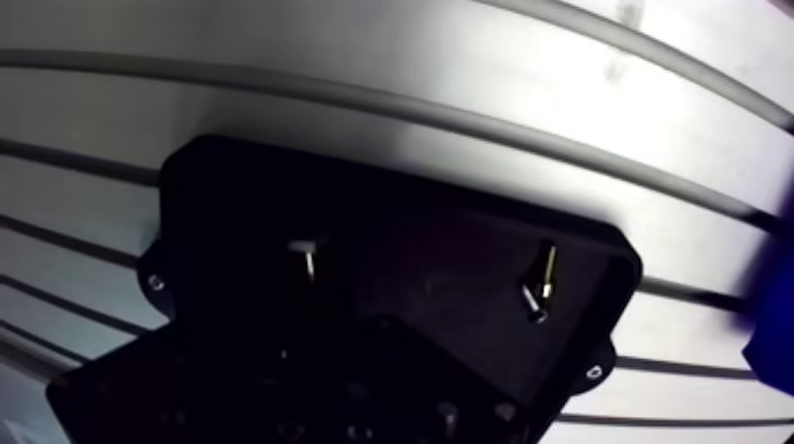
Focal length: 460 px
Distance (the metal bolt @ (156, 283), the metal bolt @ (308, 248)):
89 millimetres
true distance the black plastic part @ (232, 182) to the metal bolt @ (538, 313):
139 millimetres
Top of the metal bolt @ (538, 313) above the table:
16 millimetres
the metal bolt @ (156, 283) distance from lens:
196 millimetres
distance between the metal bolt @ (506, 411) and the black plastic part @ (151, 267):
173 millimetres
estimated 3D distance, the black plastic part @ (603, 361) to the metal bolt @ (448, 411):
143 millimetres
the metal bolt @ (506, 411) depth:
96 millimetres
